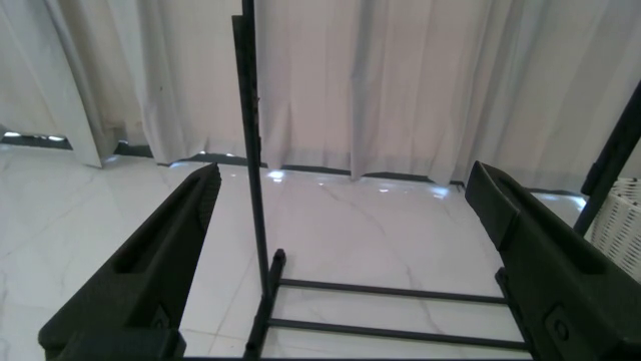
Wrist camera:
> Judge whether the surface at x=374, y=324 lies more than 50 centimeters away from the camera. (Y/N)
Y
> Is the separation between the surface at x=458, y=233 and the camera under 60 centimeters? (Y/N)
N
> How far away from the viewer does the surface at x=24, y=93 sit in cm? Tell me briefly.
Roughly 157 centimeters.
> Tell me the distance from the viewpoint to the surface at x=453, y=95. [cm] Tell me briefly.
Somewhere near 134 centimeters.
